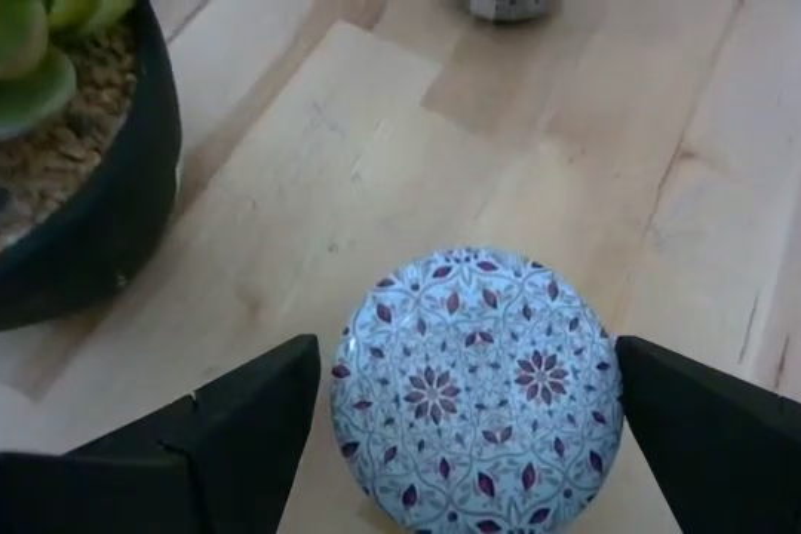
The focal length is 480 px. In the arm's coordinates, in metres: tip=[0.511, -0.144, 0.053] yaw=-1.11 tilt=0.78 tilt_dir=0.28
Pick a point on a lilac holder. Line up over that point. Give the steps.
Lilac holder: pixel (476, 389)
Spot straight below the gripper: (469, 354)
Offset right in the picture: about 0.000 m
Offset up in the picture: about -0.009 m
Picture right, in the arm's axes = (cos(yaw), sin(yaw)) = (cos(-1.11), sin(-1.11)) = (0.445, -0.896)
Picture up, in the arm's axes = (-sin(yaw), cos(yaw)) = (0.896, 0.445)
Move = offset right * picture right + offset up * picture up = 0.000 * (0.445, -0.896) + (-0.009) * (0.896, 0.445) = (-0.008, -0.004) m
Goal = tip + move = (0.511, -0.144) + (-0.008, -0.004) = (0.503, -0.148) m
Length of the move = sqrt((-0.008)^2 + (-0.004)^2) = 0.009 m
Already lined up (within 0.02 m)? 0.009 < 0.02, so yes
